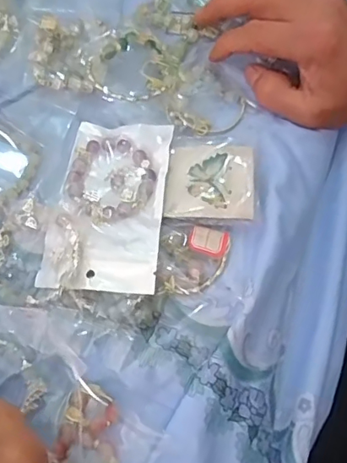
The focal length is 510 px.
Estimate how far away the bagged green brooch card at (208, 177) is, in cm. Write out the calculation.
Edge pixels: (166, 181), (254, 181)
True size ≈ 5.9 cm
Size in pixels = 254 - 166 = 88 px
Distance from the camera = focal length · true size / size in pixels = 510 · 5.9 / 88 = 34.2 cm
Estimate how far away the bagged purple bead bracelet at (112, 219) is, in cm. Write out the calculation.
Edge pixels: (114, 128), (95, 291)
True size ≈ 10.8 cm
Size in pixels = √((114 - 95)² + (291 - 128)²) = 164 px
Distance from the camera = focal length · true size / size in pixels = 510 · 10.8 / 164 = 33.6 cm
